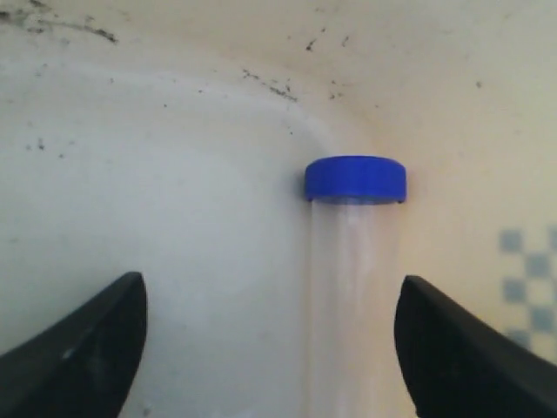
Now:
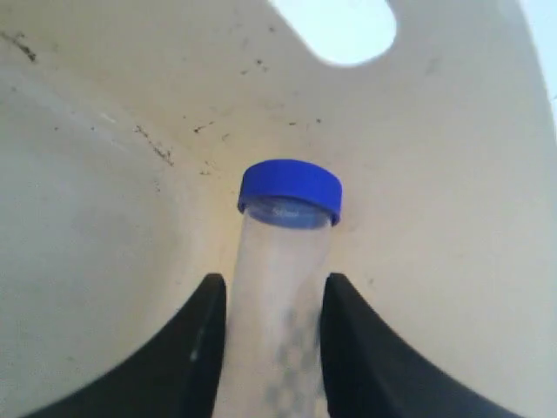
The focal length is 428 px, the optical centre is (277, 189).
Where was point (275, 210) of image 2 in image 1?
moved
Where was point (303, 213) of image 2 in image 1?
moved
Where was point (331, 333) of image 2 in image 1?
on the gripper
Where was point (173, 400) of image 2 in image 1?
on the gripper
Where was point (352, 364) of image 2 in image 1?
on the gripper
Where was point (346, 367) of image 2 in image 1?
on the gripper
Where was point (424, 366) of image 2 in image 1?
on the gripper
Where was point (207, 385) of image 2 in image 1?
on the gripper
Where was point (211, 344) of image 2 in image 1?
on the gripper
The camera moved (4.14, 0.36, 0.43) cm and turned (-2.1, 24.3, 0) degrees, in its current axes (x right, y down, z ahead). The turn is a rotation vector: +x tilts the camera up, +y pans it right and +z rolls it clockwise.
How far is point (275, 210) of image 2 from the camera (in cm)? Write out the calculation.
Match in image 1: it moved, so can't triangulate
Estimated depth ~ 12.1 cm
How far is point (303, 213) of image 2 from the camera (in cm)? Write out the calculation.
Match in image 1: it moved, so can't triangulate
Estimated depth ~ 12.0 cm
